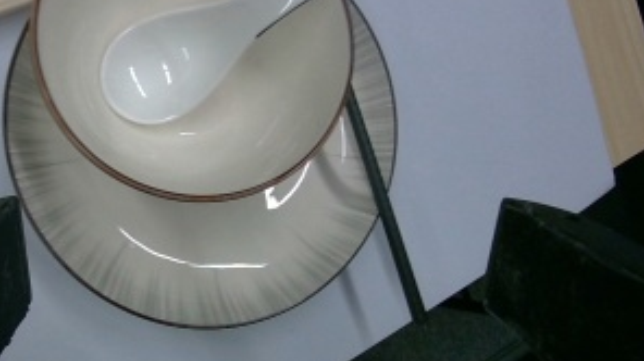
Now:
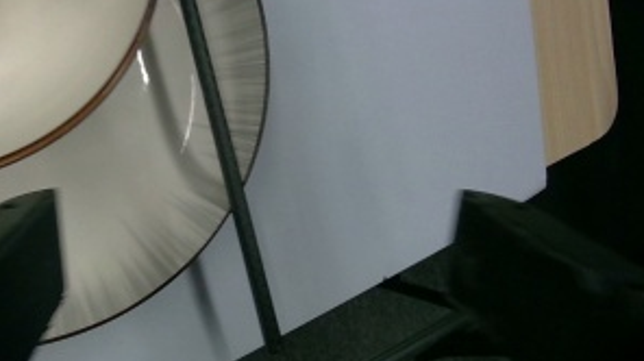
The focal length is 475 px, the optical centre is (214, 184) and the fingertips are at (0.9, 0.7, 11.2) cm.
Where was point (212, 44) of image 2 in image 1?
[357, 98]
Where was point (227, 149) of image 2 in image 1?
[373, 169]
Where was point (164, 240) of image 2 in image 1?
[329, 243]
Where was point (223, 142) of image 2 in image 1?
[370, 165]
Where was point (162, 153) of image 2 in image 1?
[319, 180]
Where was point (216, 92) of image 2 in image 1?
[364, 131]
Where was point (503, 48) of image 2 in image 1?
[560, 75]
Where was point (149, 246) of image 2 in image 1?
[318, 249]
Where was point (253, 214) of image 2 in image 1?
[395, 211]
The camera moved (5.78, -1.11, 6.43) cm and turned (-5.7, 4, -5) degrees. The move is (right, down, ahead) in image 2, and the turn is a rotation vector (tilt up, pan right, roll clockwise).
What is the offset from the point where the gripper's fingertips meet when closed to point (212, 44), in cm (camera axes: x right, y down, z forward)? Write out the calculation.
Match in image 1: (357, 98)
Lens distortion: small
With the camera's turn undone = (357, 98) rotated by (5.7, -4, 5) degrees = (333, 62)
Parallax in x = 333 - 212 = 121 px
Pixels from centre = 333 - 214 = 119 px
Depth = (focal length × move right - pixels from centre × move ahead) / parallax = (475 × 5.78 - 119 × 6.43) / 121 = (2745.5 - 765.17) / 121 = 1980.33 / 121 = 16.4 cm
Right of the camera = (x - centre x) × depth / focal length = (212 - 214) × 16.4 / 475 = -0.1 cm
Down from the camera = (y - centre y) × depth / focal length = (44 - 184) × 16.4 / 475 = -4.8 cm
Offset = (right, down, depth) - fingertips = (-0.1, -4.8, 16.4) - (0.9, 0.7, 11.2) = (-1.0, -5.5, 5.2) cm
Between the fingers? no
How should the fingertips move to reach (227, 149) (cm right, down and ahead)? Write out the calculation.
Match in image 1: (373, 169)
Lens distortion: small
With the camera's turn undone = (373, 169) rotated by (5.7, -4, 5) degrees = (341, 135)
Parallax in x = 341 - 227 = 114 px
Pixels from centre = 341 - 214 = 127 px
Depth = (focal length × move right - pixels from centre × move ahead) / parallax = (475 × 5.78 - 127 × 6.43) / 114 = (2745.5 - 816.61) / 114 = 1928.89 / 114 = 16.9 cm
Right of the camera = (x - centre x) × depth / focal length = (227 - 214) × 16.9 / 475 = 0.5 cm
Down from the camera = (y - centre y) × depth / focal length = (149 - 184) × 16.9 / 475 = -1.2 cm
Offset = (right, down, depth) - fingertips = (0.5, -1.2, 16.9) - (0.9, 0.7, 11.2) = (-0.4, -1.9, 5.7) cm
Between the fingers? no
